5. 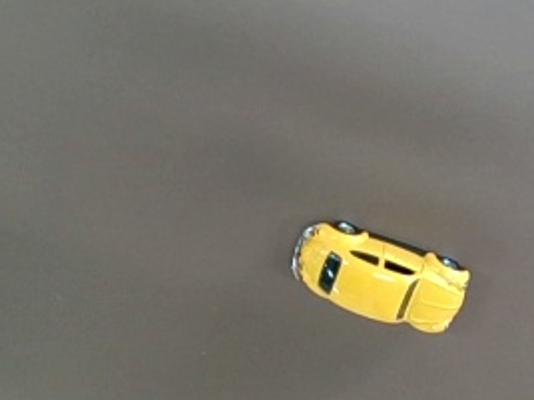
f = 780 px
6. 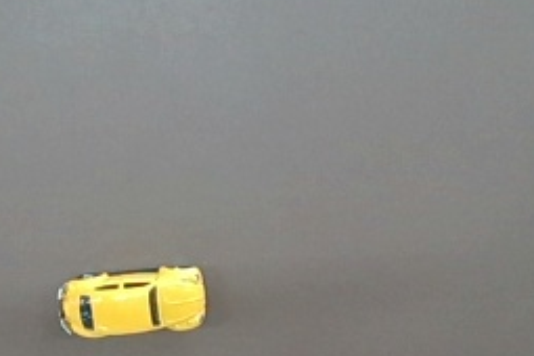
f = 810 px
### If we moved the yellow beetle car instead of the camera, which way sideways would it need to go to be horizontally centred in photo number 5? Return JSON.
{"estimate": "left"}

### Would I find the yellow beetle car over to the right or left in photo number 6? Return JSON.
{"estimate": "left"}

